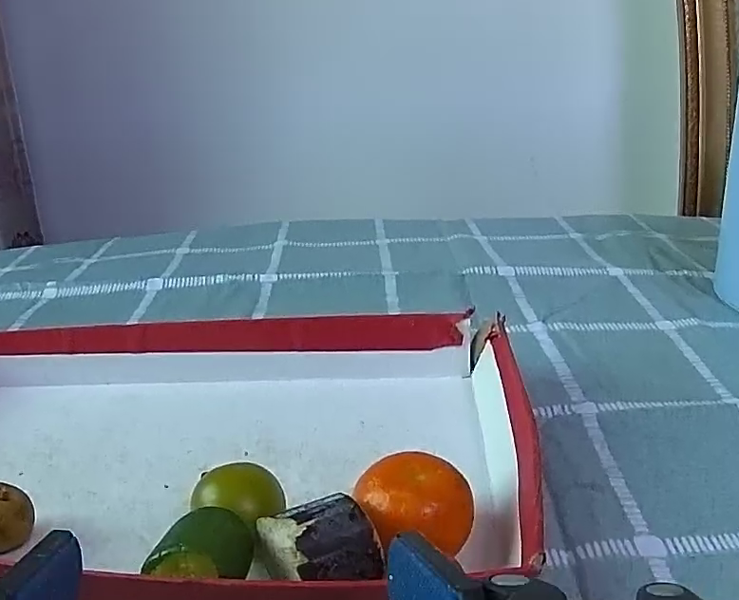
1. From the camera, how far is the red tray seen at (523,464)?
About 25.7cm
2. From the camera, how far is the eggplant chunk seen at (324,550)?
About 20.9cm
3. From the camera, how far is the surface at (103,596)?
About 19.6cm
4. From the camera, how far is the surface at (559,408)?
About 34.6cm
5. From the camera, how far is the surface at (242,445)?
About 31.9cm
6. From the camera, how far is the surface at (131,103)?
About 123.0cm
